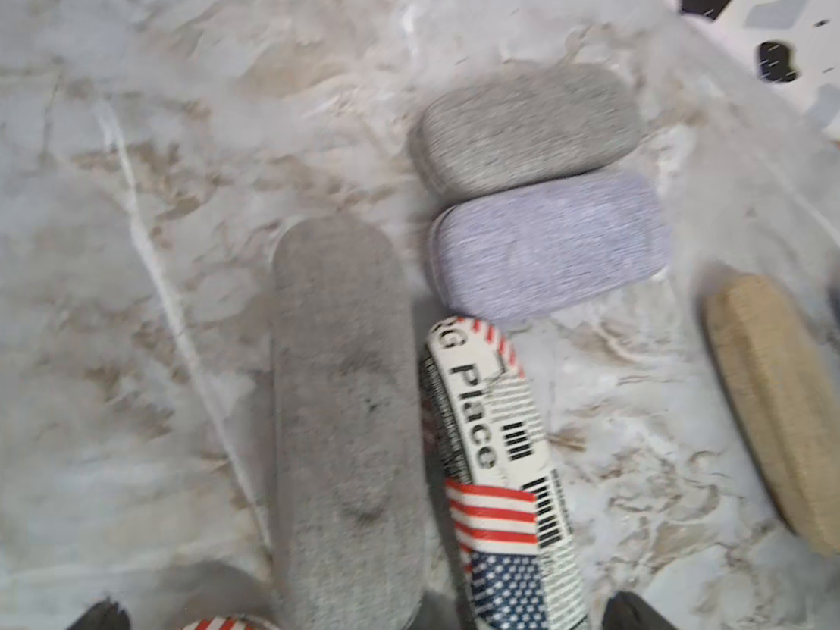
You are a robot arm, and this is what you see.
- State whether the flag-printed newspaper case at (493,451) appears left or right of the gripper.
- Right!
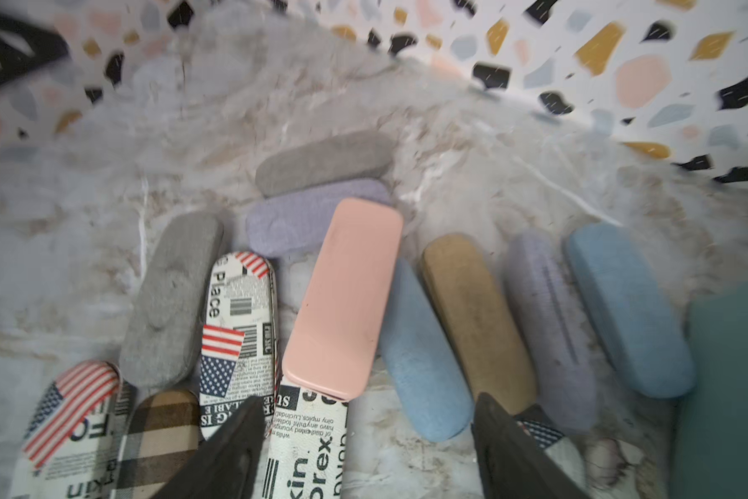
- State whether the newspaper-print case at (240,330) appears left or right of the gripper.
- Left!
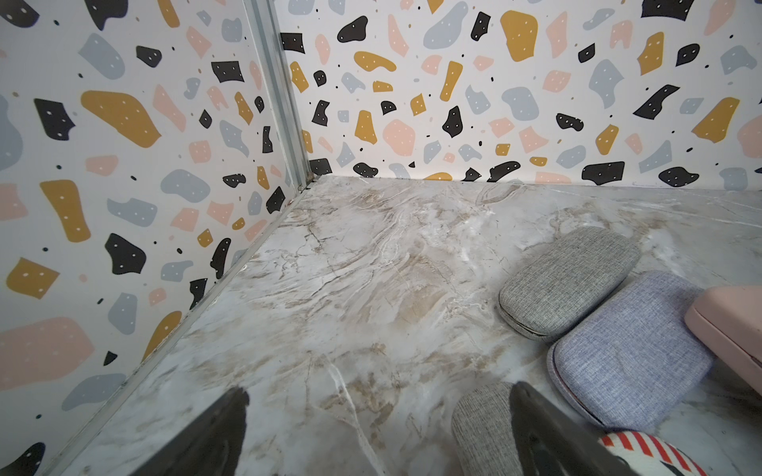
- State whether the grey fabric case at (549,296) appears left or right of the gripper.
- Right!
